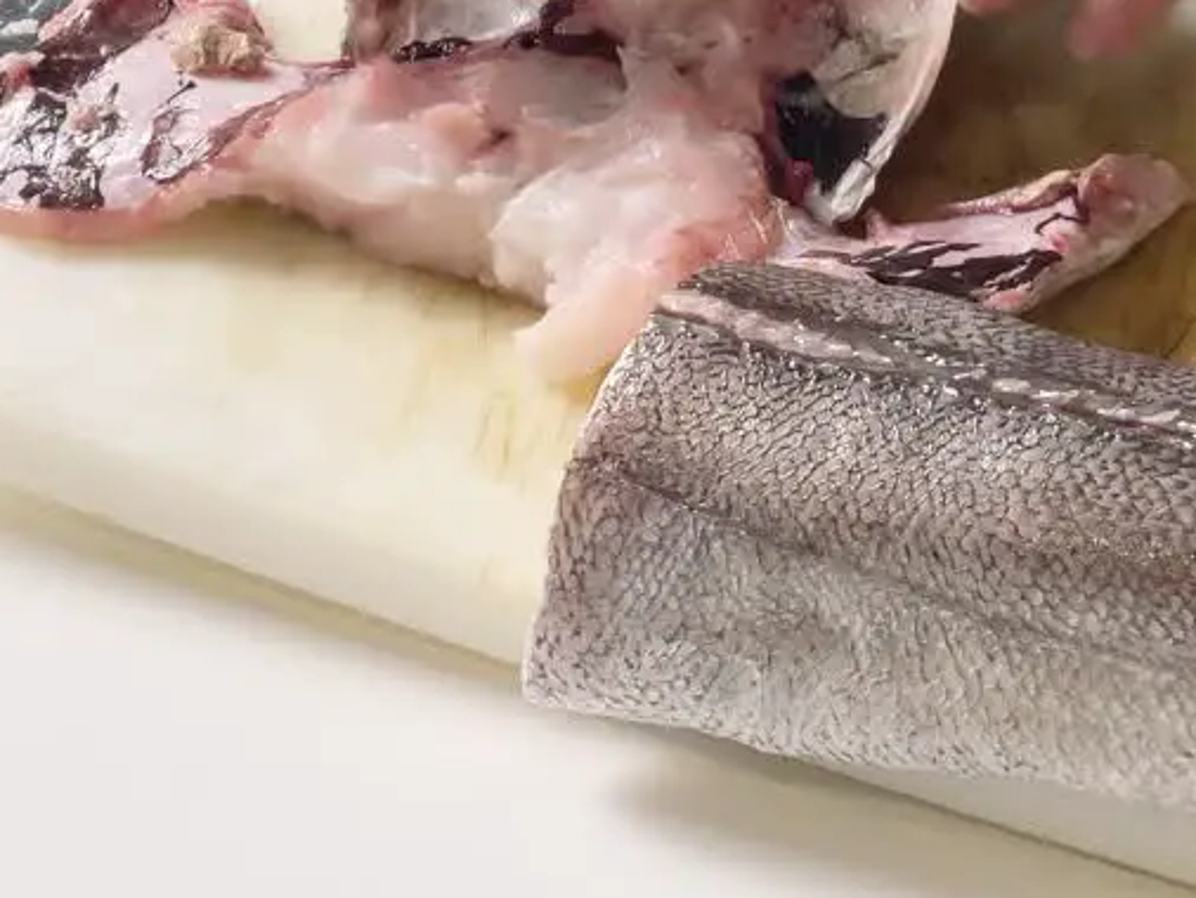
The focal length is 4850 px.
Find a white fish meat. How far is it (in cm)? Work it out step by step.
Position in the image: (559, 67)
Endpoints: (5, 67), (1175, 178)
Span in pixels = √((1175 - 5)² + (178 - 67)²) = 1175 px
Physical span ≈ 30.6 cm
Distance from the camera = focal length × physical span / span in pixels = 4850 × 30.6 / 1175 = 126.3 cm
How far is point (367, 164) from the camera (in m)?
1.226
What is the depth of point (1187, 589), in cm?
107.4
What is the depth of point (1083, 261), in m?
1.220
